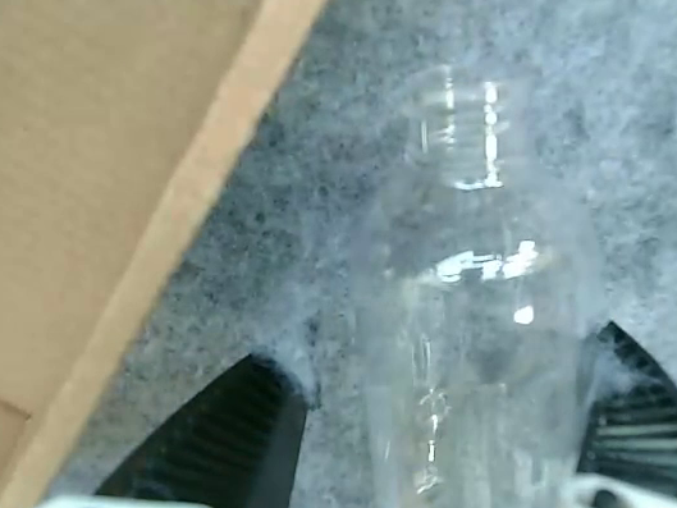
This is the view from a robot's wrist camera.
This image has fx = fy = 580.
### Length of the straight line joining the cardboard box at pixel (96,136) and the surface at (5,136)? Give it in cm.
1.8

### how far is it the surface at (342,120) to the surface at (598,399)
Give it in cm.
6.7

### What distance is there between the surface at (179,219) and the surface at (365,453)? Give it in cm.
9.6

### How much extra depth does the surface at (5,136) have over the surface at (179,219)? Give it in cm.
3.8

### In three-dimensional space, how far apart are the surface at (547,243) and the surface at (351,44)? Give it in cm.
5.5

